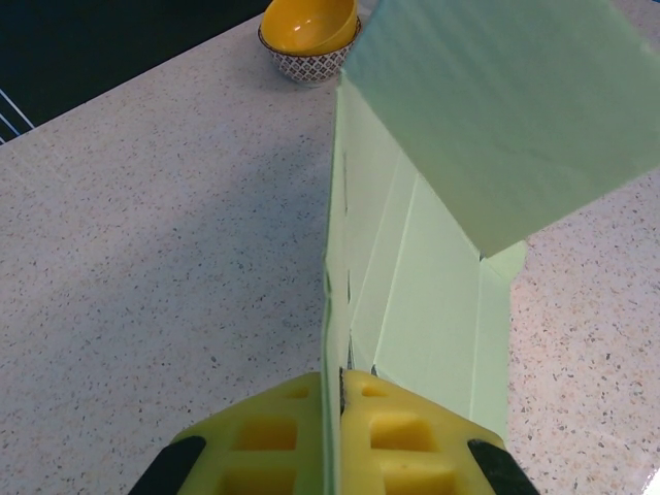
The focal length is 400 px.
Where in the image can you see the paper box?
(433, 259)

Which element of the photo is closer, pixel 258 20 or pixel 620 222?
pixel 620 222

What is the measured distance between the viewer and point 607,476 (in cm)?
25.7

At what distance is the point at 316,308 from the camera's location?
337mm

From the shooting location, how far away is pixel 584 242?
1.145 feet

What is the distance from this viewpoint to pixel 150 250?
383mm

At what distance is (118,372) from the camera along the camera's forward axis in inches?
12.64

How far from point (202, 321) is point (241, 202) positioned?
12.7 centimetres

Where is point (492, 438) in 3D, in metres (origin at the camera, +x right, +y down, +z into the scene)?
(0.025, 0.030, 0.062)

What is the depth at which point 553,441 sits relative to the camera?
270 millimetres

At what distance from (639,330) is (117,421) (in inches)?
15.94

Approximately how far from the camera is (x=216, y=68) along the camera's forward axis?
53.1 centimetres

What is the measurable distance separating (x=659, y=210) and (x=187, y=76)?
1.802 feet

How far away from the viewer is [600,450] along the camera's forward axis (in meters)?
0.27

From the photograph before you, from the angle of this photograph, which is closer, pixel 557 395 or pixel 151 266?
pixel 557 395

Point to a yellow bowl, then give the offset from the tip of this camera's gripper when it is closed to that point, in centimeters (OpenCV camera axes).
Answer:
(310, 35), offset (-2.4, -28.6, 38.2)

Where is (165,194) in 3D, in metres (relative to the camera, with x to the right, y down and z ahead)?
(-0.172, -0.055, 0.419)

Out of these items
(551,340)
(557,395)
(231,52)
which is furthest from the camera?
(231,52)

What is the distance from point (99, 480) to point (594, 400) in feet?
1.16
